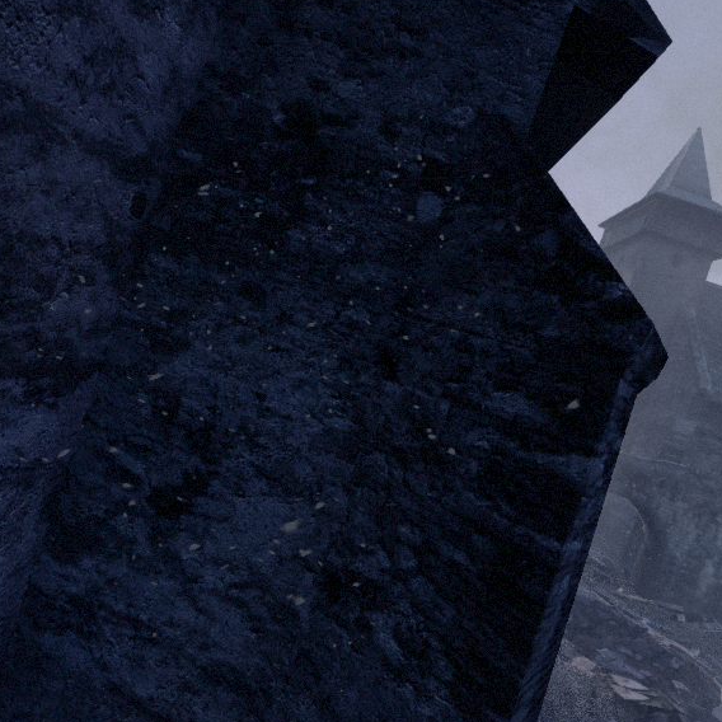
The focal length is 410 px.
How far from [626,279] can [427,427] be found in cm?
2052

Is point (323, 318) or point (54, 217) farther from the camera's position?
point (323, 318)

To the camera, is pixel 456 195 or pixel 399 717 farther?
pixel 456 195

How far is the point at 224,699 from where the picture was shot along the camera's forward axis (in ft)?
9.81

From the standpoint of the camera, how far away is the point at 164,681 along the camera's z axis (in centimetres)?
302

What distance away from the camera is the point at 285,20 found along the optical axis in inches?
116

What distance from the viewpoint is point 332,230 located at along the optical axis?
9.60 feet

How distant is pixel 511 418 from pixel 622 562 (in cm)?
1694

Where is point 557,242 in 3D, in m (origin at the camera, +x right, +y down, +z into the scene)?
(1.10, -0.66, 2.25)

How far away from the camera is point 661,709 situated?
255 inches

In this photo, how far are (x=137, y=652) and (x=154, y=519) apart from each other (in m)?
0.98

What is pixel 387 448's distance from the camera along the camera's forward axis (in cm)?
275

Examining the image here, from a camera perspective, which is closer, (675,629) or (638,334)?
(638,334)

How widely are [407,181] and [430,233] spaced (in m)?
0.42

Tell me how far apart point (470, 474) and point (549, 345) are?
845 mm

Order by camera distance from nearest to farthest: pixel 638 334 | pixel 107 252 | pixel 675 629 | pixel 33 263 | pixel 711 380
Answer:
pixel 638 334, pixel 33 263, pixel 107 252, pixel 675 629, pixel 711 380

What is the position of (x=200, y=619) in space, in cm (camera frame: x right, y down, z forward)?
(-117, 188, 300)

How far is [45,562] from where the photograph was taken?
307 centimetres

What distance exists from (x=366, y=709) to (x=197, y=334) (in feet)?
8.60

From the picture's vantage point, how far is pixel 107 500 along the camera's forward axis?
3036mm

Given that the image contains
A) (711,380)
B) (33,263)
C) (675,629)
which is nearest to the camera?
(33,263)

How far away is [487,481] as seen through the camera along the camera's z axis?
2273 mm

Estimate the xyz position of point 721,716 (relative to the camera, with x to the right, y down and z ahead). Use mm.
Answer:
(6469, 6370, 7436)
